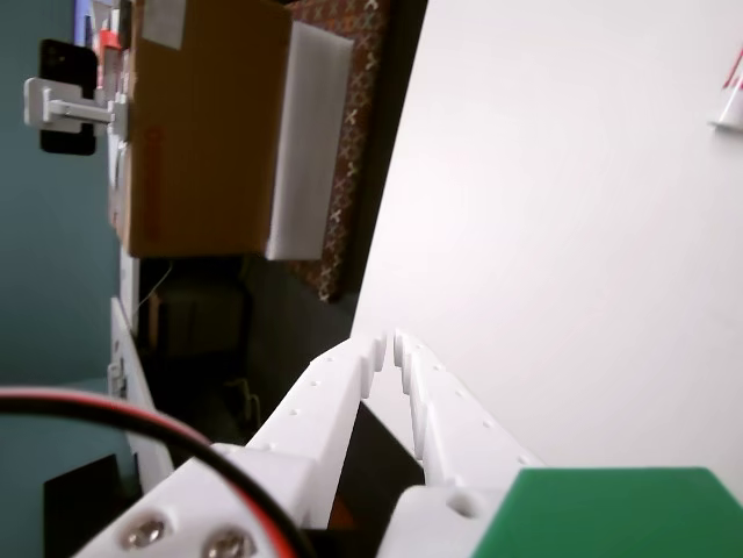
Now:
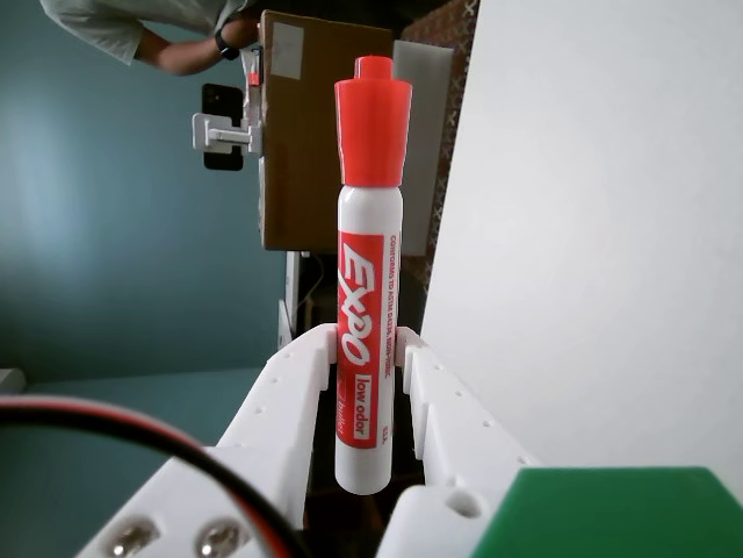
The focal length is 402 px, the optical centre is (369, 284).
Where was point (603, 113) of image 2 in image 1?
[577, 150]
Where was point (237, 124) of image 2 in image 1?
[89, 96]
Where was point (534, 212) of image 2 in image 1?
[495, 236]
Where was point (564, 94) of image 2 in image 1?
[532, 125]
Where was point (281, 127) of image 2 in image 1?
[155, 104]
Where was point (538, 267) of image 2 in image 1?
[499, 291]
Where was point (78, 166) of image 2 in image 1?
out of view
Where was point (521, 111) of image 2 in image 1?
[479, 133]
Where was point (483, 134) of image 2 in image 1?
[431, 149]
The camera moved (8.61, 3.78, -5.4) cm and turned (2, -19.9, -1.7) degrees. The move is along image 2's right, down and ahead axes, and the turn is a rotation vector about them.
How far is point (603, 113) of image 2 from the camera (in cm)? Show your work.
Same point in image 1: (577, 150)
Lens distortion: small
Without the rotation = (577, 150) rotated by (-2, 19.9, 1.7) degrees = (805, 137)
Shift in x = 805 - 603 = 202 px
Pixels from centre = 805 - 369 = 436 px
Depth = (focal length · move right - pixels from centre · move ahead) / shift = (402 · 8.61 - 436 · (-5.4)) / 202 = (3461.22 - (-2354.4)) / 202 = 5815.62 / 202 = 28.8 cm
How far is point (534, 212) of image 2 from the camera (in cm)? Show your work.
Same point in image 1: (495, 236)
Lens distortion: small
Without the rotation = (495, 236) rotated by (-2, 19.9, 1.7) degrees = (676, 249)
Shift in x = 676 - 534 = 142 px
Pixels from centre = 676 - 369 = 307 px
Depth = (focal length · move right - pixels from centre · move ahead) / shift = (402 · 8.61 - 307 · (-5.4)) / 142 = (3461.22 - (-1657.8)) / 142 = 5119.02 / 142 = 36.0 cm
